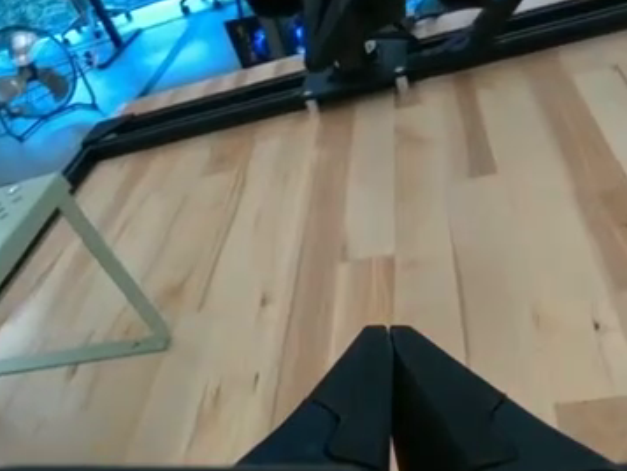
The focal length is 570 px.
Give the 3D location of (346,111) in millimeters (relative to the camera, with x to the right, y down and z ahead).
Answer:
(40, -145, 673)

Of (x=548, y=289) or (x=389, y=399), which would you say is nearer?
(x=389, y=399)

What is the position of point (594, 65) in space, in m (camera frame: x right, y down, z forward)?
(0.288, -0.174, 0.574)

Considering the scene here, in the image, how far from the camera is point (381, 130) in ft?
2.00

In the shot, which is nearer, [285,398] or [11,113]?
[285,398]

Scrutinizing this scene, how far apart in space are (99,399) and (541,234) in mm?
350

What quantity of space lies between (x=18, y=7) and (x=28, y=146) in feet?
4.66

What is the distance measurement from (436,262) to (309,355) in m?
0.12

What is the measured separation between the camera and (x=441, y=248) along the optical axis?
43.2 centimetres

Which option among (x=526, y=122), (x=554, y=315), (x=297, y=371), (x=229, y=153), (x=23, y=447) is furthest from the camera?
(x=229, y=153)

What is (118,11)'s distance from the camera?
470.2cm

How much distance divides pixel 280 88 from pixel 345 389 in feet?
2.34

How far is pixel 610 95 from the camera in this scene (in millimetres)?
521

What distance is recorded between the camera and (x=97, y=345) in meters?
0.48

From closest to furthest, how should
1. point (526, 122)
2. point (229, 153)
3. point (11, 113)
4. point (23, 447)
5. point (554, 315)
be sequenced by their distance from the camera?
point (554, 315), point (23, 447), point (526, 122), point (229, 153), point (11, 113)

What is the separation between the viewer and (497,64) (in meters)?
0.65

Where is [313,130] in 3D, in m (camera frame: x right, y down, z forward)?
(0.001, -0.120, 0.663)

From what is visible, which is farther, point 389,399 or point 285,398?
point 285,398

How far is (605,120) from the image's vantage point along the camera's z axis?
0.49 meters

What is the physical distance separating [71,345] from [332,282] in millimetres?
232

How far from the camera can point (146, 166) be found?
29.03 inches

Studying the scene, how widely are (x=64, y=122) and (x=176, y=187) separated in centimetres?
369.7

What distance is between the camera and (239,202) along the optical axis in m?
0.58
